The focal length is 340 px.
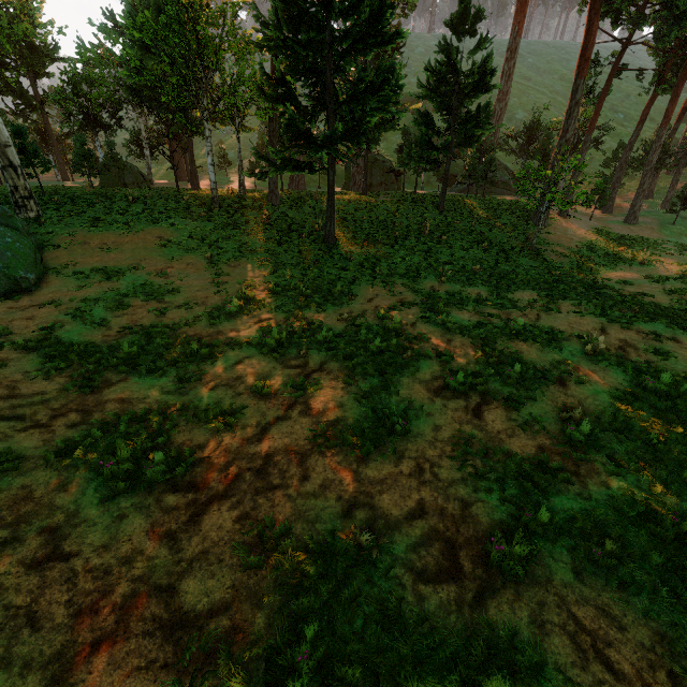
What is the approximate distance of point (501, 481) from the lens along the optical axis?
6180 mm

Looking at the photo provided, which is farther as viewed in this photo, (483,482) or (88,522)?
(483,482)

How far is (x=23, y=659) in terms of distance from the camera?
12.3 ft

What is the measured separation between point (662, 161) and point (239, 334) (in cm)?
5072

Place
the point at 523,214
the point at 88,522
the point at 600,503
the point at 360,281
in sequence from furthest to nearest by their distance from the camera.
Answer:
the point at 523,214
the point at 360,281
the point at 600,503
the point at 88,522

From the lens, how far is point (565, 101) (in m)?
63.5

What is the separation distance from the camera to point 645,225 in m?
31.1

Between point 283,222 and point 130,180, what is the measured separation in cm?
1869

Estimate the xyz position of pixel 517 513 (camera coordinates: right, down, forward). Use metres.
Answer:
(2.81, 2.74, 5.53)

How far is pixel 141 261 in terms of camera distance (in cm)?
1571

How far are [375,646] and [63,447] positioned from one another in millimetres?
6317

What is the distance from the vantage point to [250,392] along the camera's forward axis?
8.41 m

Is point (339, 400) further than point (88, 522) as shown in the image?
Yes

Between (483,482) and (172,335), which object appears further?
(172,335)

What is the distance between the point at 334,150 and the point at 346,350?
32.1 ft

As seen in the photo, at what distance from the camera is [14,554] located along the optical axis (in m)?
4.67

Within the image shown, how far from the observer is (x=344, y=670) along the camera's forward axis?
3.80 metres

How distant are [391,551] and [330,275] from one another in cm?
1277

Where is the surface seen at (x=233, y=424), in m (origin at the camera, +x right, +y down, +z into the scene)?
(-2.32, 1.71, 7.24)

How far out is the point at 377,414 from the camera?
25.2 feet

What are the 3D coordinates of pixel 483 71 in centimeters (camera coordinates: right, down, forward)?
(795, -1544, 1948)

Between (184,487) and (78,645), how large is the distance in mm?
2224

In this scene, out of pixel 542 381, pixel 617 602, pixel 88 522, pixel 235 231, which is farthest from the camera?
pixel 235 231
